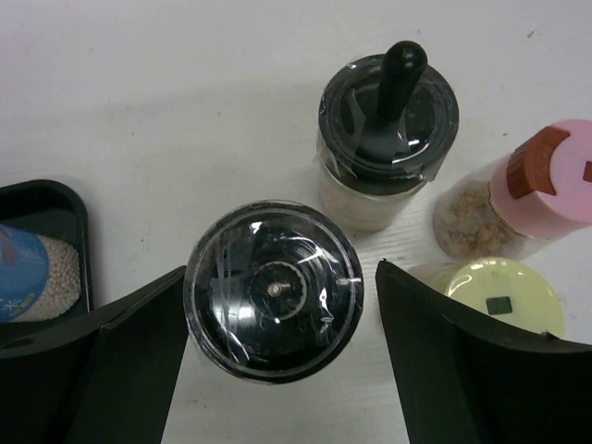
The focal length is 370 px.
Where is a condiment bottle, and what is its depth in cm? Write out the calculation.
Pixel: (389, 108)
Opposite edges: (318, 136), (455, 136)
Apparent size = 455 - 318 = 137 px
Real size ≈ 5.9 cm
Depth = focal length * real size / apparent size = 370 * 5.9 / 137 = 15.9 cm
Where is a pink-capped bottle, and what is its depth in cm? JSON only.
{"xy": [519, 203], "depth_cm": 16.1}
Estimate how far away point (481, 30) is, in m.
0.289
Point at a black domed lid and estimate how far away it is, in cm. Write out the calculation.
Pixel: (274, 296)
Opposite edges: (262, 380), (284, 203)
Apparent size = sqrt((284 - 262)^2 + (380 - 203)^2) = 178 px
Real size ≈ 6.0 cm
Depth = focal length * real size / apparent size = 370 * 6.0 / 178 = 12.5 cm
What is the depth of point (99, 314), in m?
0.094
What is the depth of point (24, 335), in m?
0.257
